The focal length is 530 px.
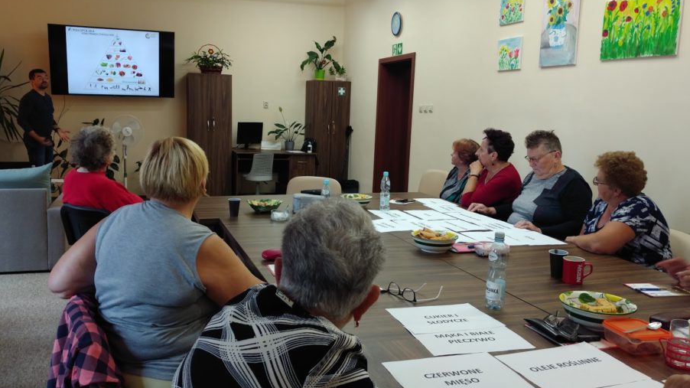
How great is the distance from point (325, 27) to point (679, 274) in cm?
737

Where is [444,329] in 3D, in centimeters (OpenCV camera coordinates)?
(29, 40, 159)

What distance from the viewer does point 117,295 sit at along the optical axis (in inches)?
61.9

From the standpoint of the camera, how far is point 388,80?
7424 millimetres

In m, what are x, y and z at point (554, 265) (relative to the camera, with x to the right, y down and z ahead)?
(0.82, 0.28, 2.11)

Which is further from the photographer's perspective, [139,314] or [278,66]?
[278,66]

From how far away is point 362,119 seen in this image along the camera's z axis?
8019mm

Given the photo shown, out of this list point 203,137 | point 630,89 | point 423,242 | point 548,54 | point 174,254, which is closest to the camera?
point 174,254

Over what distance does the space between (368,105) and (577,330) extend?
645 cm

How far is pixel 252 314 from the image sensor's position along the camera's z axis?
3.28 feet

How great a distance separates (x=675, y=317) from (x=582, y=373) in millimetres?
495

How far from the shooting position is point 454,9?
5.87 metres

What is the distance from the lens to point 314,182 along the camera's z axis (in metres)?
4.31

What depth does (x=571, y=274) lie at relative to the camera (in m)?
2.04

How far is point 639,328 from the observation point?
1.54 metres

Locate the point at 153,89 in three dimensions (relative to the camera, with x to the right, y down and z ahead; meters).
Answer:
(-2.76, -1.50, 7.57)

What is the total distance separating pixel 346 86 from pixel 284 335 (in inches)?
299

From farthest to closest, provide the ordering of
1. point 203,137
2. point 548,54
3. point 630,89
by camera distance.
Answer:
1. point 203,137
2. point 548,54
3. point 630,89

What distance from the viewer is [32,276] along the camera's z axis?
4113 millimetres

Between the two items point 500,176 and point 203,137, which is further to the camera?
point 203,137

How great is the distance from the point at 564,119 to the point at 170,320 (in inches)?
151

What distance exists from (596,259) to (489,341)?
3.93ft

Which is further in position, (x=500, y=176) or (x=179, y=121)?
(x=179, y=121)
